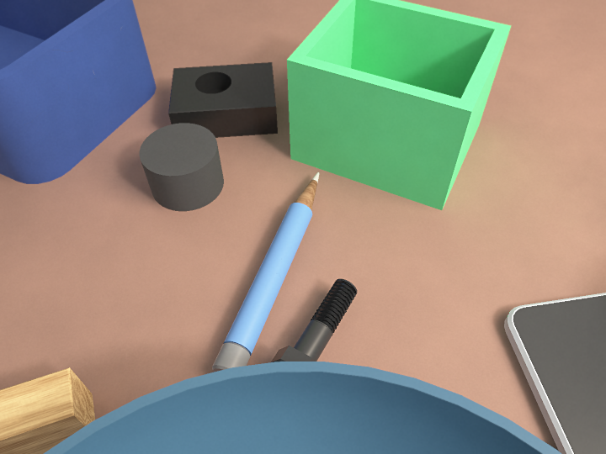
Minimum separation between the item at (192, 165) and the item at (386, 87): 4.1 centimeters
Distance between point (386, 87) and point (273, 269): 10.0 centimeters
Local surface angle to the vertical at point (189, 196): 0 deg
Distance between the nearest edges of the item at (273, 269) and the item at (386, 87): 0.9 centimeters
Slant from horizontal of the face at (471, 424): 85 deg
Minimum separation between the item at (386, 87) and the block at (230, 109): 1.8 centimeters
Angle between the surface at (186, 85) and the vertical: 90 deg
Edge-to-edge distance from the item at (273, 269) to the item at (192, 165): 4.3 centimeters
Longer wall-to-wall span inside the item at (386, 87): 7.9 centimeters
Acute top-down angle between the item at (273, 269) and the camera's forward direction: 20 deg
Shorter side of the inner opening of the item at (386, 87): 6.5 centimeters
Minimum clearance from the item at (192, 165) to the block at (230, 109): 1.8 centimeters
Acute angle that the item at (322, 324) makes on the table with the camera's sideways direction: 60 deg
